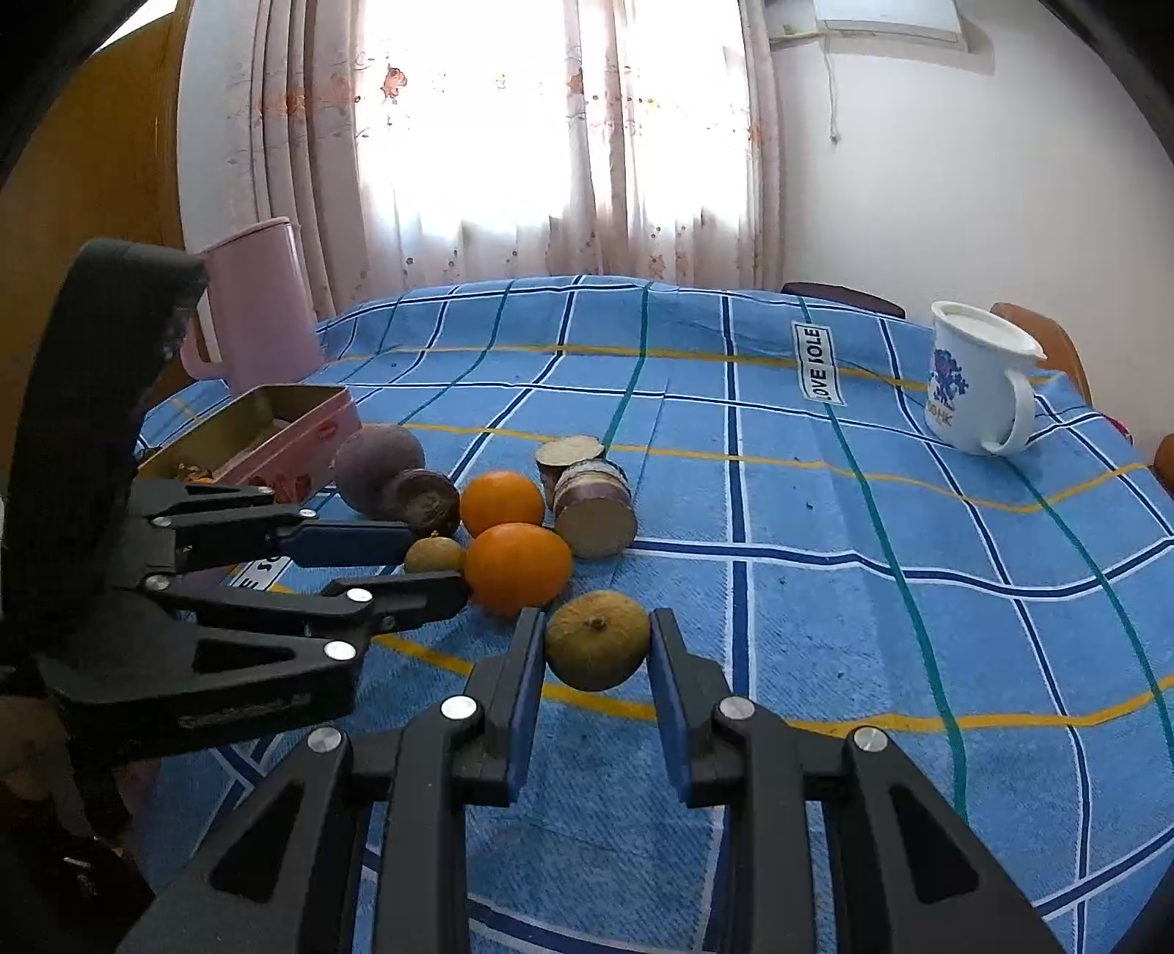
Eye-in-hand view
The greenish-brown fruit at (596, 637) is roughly 0.025 metres across.
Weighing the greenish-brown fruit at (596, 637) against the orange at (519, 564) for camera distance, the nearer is the greenish-brown fruit.
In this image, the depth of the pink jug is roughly 0.391 metres.
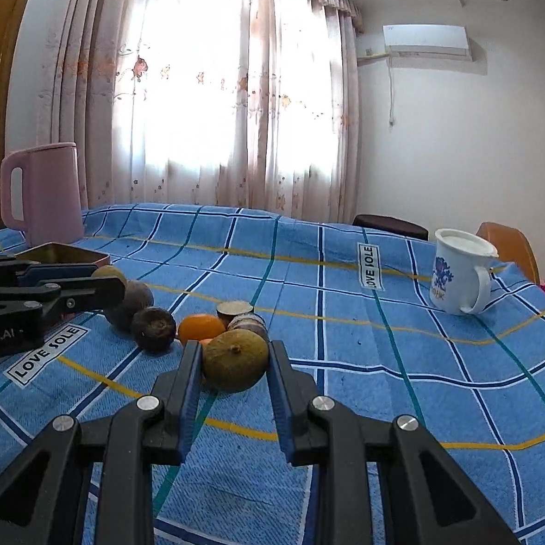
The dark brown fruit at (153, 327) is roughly 0.038 metres across.
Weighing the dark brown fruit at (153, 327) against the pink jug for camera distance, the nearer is the dark brown fruit.
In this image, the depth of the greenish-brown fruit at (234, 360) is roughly 0.102 metres.
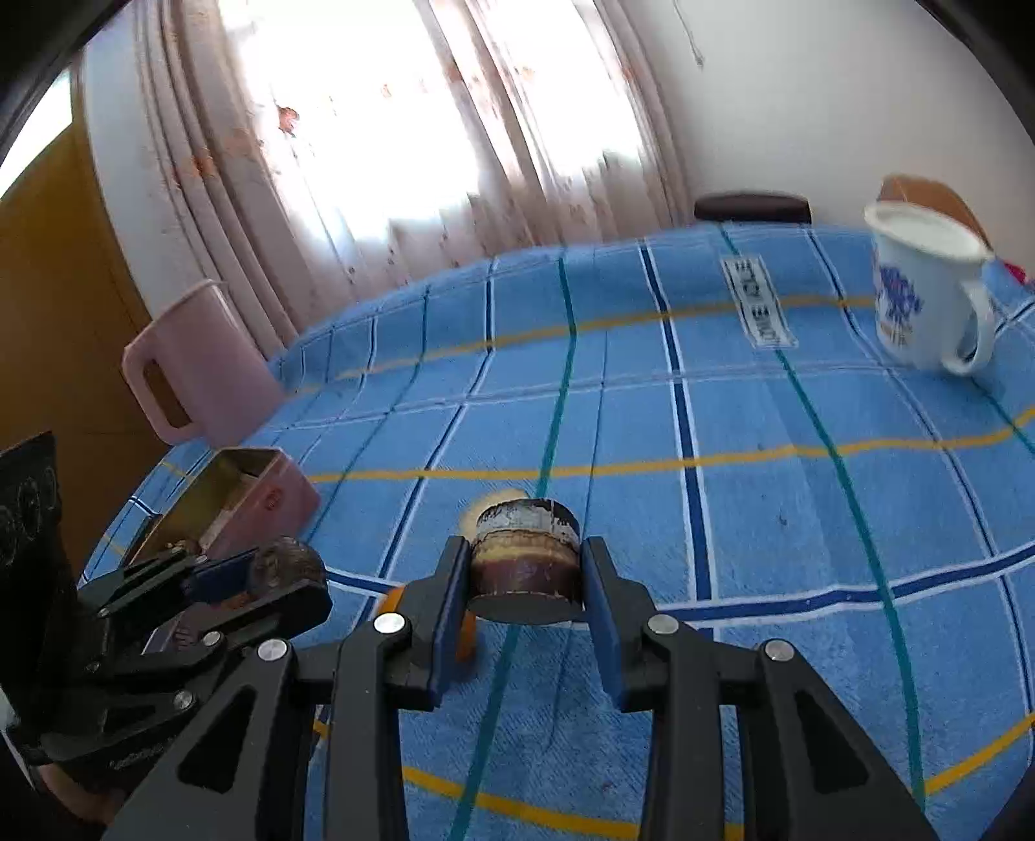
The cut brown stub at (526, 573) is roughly 0.030 metres across.
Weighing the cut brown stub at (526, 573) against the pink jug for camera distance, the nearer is the cut brown stub.
